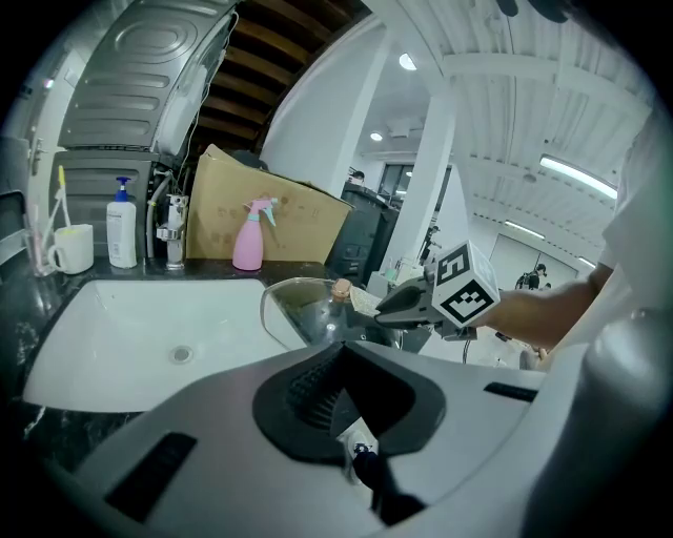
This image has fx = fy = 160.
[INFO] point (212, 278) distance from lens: 329 mm.
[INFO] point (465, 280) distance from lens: 149 mm.
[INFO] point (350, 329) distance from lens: 304 mm.
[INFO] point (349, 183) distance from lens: 1073 mm.
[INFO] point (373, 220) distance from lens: 1346 mm.
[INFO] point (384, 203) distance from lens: 1251 mm.
